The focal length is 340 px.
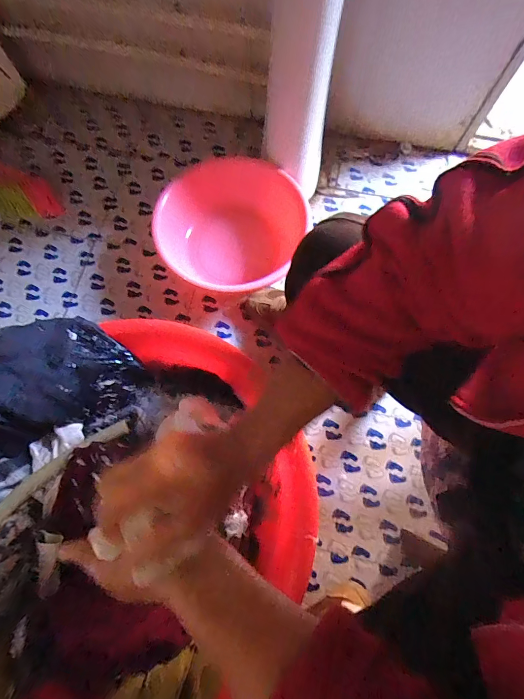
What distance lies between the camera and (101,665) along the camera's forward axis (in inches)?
20.93

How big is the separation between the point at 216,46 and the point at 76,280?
2.467 ft

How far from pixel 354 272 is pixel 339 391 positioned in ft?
0.328

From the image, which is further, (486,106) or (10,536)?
(486,106)

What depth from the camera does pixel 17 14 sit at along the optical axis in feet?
3.412

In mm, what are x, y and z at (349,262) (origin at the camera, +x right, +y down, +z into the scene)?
(76, -75, 290)

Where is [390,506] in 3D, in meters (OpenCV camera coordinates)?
(0.280, 0.343, 0.735)

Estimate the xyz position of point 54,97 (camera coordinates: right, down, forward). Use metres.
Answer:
(-0.708, -0.861, 1.151)

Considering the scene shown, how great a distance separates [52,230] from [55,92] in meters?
0.584

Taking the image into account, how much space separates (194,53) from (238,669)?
53.36 inches

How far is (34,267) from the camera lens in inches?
36.79

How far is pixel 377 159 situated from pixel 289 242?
0.410m

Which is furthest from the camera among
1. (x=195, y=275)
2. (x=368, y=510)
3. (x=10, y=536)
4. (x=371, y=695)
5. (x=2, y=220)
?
(x=2, y=220)

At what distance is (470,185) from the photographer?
0.719ft

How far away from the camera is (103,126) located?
3.635 ft

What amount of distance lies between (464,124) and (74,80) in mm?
1314

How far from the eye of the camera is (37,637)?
0.523 meters

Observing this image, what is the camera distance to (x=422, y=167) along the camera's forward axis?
100.3 centimetres

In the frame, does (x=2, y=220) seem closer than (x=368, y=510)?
No

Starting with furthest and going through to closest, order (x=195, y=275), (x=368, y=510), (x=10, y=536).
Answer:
(x=195, y=275) > (x=368, y=510) > (x=10, y=536)

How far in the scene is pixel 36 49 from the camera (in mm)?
1117

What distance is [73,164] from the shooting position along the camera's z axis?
1049 millimetres

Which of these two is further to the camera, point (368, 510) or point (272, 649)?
point (368, 510)
